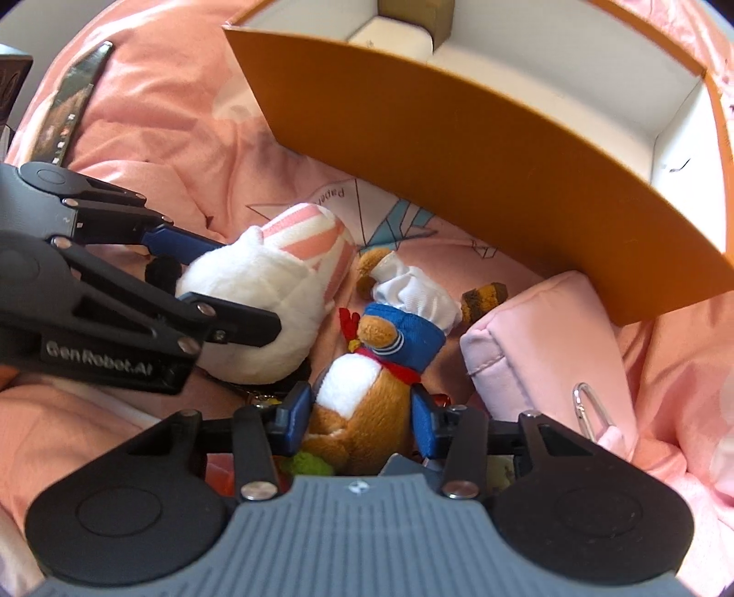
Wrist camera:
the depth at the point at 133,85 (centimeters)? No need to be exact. Roughly 17 cm.
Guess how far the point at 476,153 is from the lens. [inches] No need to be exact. About 5 in.
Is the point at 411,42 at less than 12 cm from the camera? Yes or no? No.
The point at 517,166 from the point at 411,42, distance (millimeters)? Best guess: 190 mm.
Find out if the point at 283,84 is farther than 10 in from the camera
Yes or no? No.
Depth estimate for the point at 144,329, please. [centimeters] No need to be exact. I'd estimate 9 cm.
